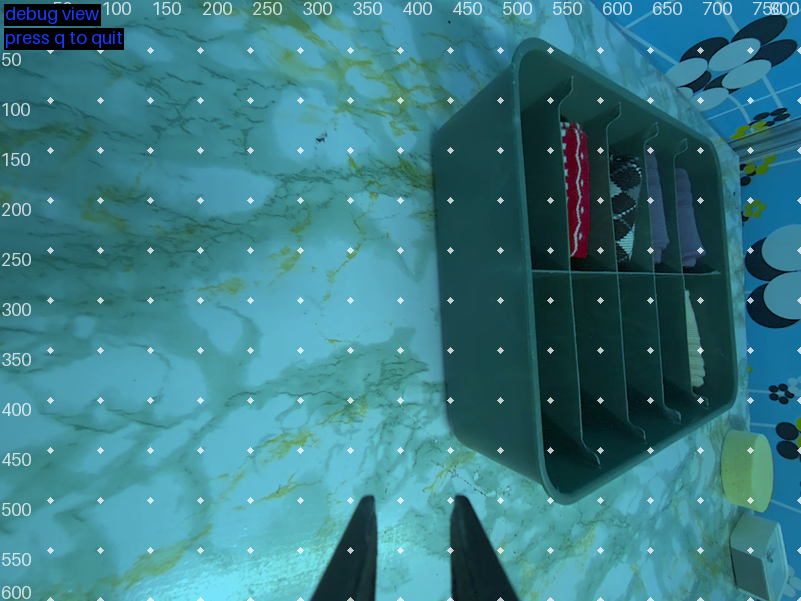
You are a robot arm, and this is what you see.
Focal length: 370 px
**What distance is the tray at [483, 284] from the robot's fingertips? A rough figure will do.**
0.14 m

